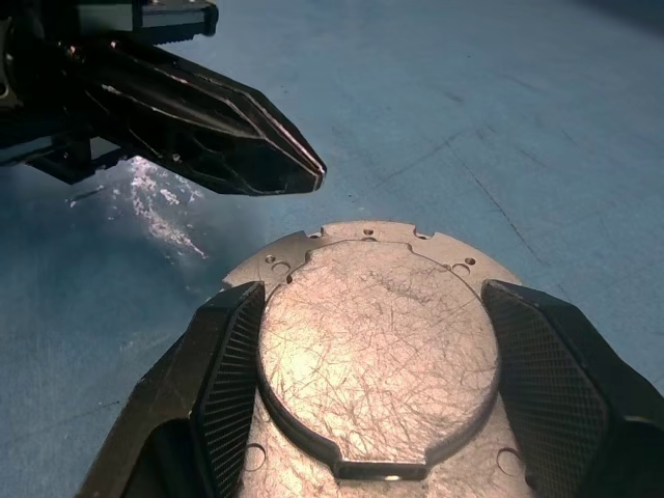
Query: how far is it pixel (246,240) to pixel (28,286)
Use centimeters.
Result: 8.2 cm.
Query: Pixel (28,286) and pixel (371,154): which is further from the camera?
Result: Pixel (371,154).
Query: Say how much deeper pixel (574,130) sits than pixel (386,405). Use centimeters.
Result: 16.8 cm.
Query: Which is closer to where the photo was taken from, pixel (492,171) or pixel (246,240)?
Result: Pixel (246,240).
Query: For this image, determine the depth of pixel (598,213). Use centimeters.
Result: 19.7 cm.
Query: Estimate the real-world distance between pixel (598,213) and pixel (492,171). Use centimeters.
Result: 5.3 cm.
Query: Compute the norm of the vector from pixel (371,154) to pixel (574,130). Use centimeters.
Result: 13.2 cm.
